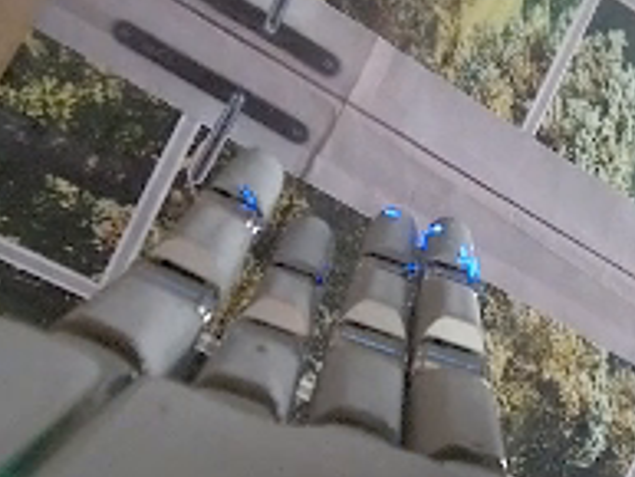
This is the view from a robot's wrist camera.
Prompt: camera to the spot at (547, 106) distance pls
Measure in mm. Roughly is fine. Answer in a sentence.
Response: The camera's distance to the spot at (547, 106) comes out to 499 mm.

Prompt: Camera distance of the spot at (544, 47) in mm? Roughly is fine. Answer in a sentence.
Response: The camera sees the spot at (544, 47) at a depth of 496 mm.

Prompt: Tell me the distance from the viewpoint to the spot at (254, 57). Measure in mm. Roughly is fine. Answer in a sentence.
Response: The photo places the spot at (254, 57) at a depth of 483 mm.

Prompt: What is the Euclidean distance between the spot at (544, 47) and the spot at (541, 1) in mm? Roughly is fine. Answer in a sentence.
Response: The Euclidean distance from the spot at (544, 47) to the spot at (541, 1) measures 29 mm.

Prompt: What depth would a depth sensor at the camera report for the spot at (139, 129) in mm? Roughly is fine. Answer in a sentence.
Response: From the viewpoint of this photo, the spot at (139, 129) is 483 mm away.

